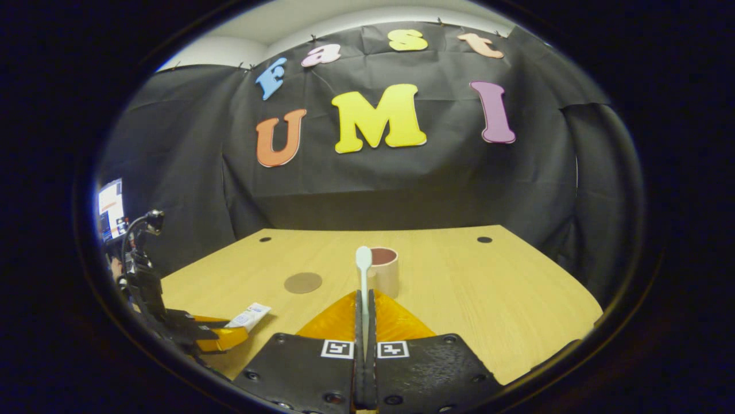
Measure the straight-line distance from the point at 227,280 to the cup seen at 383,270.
0.475m
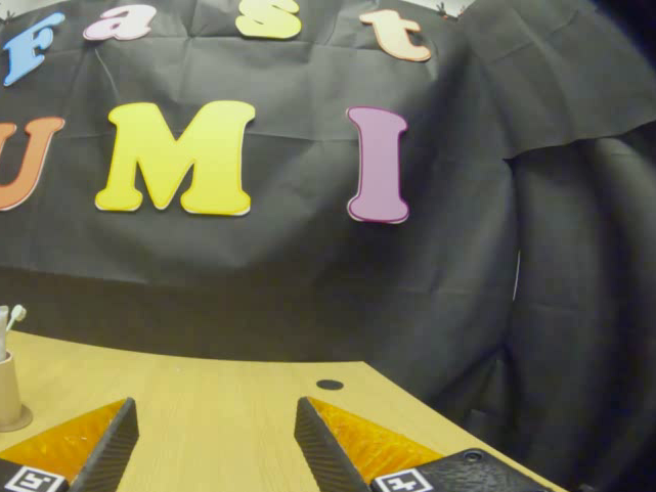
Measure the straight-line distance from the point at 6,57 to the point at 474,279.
1.586m
